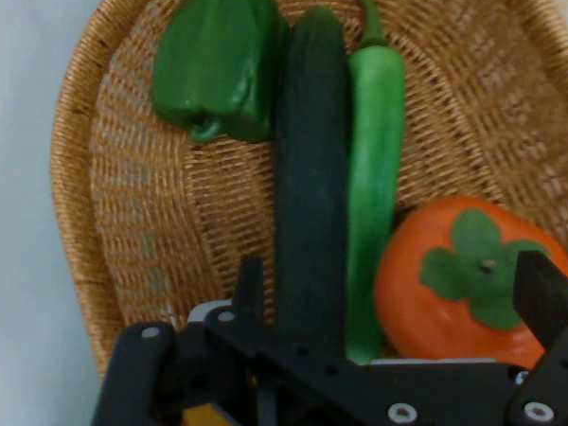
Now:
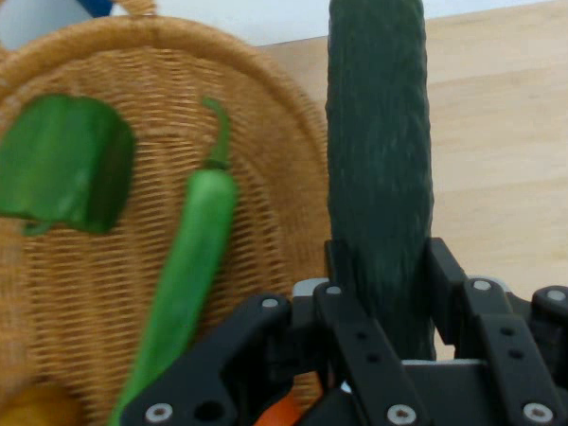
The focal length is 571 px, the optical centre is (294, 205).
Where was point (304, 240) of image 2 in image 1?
[488, 105]
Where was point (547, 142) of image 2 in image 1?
out of view
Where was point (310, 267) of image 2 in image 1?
[499, 132]
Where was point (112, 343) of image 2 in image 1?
hidden
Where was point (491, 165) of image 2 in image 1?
out of view
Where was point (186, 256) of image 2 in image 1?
[368, 135]
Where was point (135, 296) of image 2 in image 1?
hidden
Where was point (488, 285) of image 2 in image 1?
out of view
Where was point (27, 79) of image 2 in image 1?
out of view
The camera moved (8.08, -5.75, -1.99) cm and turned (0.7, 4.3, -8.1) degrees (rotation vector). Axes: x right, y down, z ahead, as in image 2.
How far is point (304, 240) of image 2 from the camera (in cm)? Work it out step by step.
In image 1: (488, 105)
Lens distortion: small
With the camera's turn undone = (488, 105) rotated by (-0.7, -4.3, 8.1) degrees = (452, 139)
Disparity in x = 452 − 304 = 148 px
Pixels from centre = 452 − 294 = 158 px
Depth = (focal length × move right − pixels from centre × move ahead) / disparity = (571 × 8.08 − 158 × (-1.99)) / 148 = (4613.68 − (-314.42)) / 148 = 4928.1 / 148 = 33.3 cm
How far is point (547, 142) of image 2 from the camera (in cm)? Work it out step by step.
In image 1: out of view, so can't triangulate
Depth ≈ 34.1 cm
